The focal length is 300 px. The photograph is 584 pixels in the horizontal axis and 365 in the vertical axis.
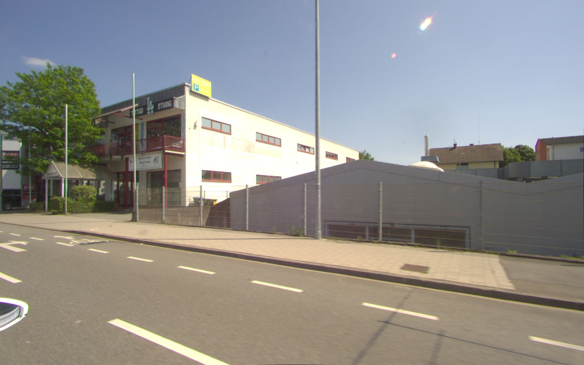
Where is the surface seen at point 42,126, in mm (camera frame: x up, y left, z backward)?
(4359, 18472, -22106)

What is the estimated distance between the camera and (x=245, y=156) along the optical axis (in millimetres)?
27355

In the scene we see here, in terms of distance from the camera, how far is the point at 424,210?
494 inches

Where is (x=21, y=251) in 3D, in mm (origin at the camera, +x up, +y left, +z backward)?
(-1565, 6934, -7634)

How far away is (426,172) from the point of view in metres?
12.5

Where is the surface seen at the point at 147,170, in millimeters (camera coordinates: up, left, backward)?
(1355, 11743, -24282)

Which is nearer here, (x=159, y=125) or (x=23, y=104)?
(x=23, y=104)

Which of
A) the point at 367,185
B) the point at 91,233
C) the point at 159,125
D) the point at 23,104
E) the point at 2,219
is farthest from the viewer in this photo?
the point at 159,125

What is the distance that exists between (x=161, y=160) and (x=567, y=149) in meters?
65.6

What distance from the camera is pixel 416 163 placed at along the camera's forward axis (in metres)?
15.5

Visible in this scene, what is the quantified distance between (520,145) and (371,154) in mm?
41760

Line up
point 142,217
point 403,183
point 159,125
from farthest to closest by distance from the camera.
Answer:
point 159,125, point 142,217, point 403,183

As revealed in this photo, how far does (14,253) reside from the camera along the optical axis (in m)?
7.46

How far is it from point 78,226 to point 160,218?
3.66 m

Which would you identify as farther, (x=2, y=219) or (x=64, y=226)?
(x=2, y=219)

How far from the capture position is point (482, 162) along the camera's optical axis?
5808 centimetres

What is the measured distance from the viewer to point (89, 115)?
76.4 feet

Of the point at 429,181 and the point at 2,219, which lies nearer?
the point at 429,181

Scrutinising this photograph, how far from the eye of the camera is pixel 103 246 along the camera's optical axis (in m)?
8.70

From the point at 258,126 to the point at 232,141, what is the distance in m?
4.21

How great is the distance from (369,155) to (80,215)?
4644cm

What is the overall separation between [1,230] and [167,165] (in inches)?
379

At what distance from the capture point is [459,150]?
6401 centimetres
